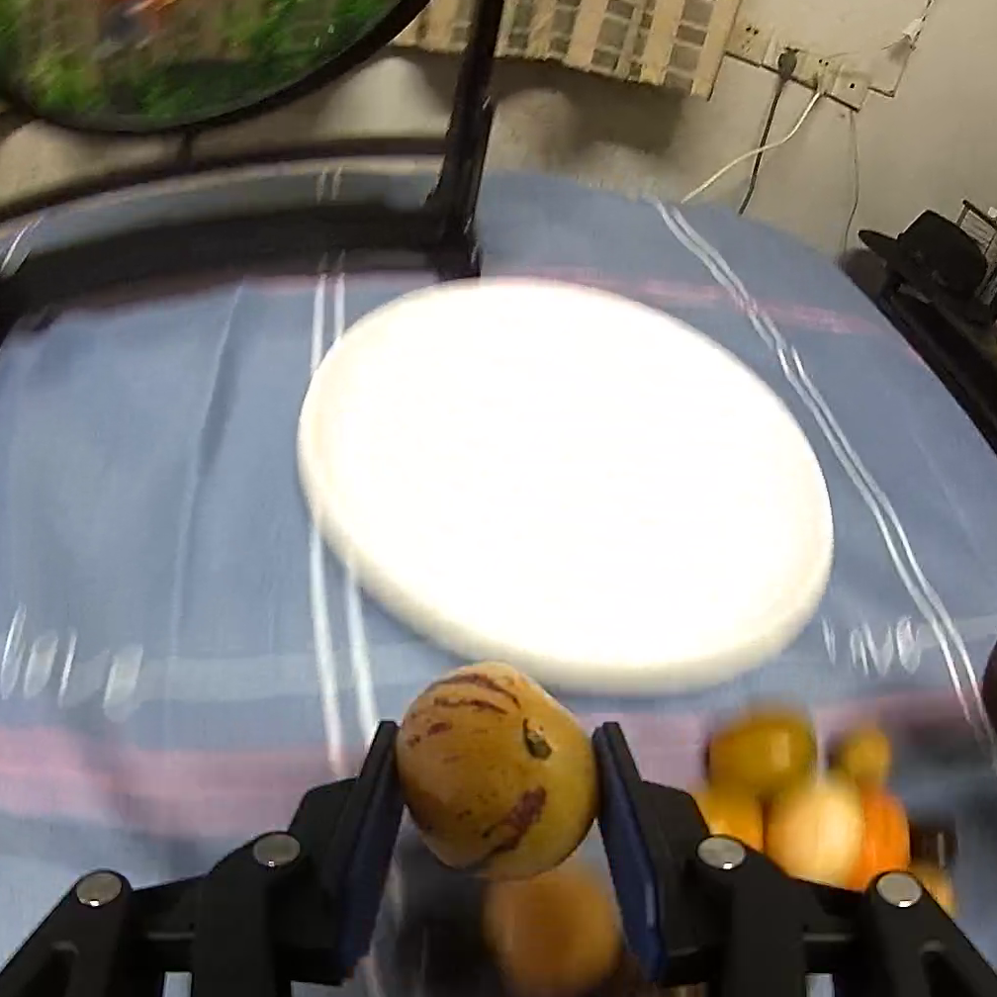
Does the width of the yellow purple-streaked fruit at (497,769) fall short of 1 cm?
No
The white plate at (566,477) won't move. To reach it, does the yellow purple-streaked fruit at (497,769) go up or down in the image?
Up
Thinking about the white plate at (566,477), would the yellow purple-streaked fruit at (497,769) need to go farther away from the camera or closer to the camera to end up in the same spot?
Farther
